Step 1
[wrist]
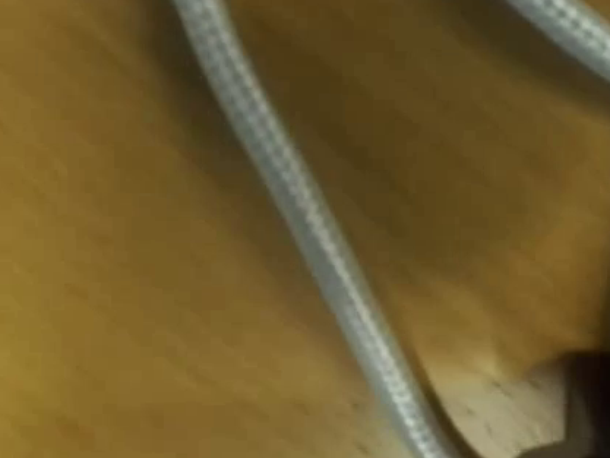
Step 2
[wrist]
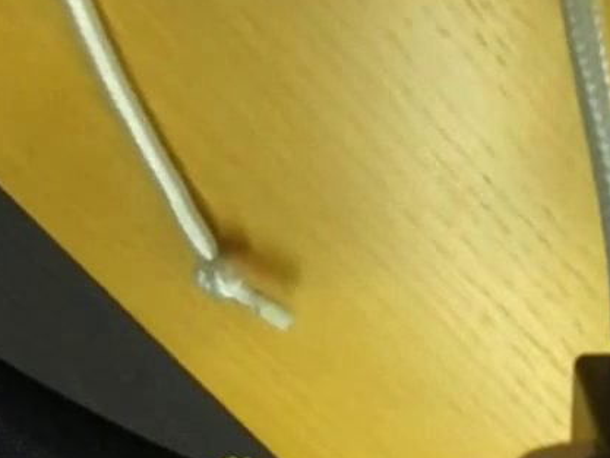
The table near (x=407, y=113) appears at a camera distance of twenty-five centimetres.
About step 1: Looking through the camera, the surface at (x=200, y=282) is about seventeen centimetres away.
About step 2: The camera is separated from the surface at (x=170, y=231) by twenty-eight centimetres.
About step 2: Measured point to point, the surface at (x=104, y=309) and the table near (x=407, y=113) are twenty centimetres apart.
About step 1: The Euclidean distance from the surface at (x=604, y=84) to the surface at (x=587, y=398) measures five centimetres.
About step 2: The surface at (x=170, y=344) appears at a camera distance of thirty centimetres.
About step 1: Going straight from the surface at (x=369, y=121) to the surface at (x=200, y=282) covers four centimetres.
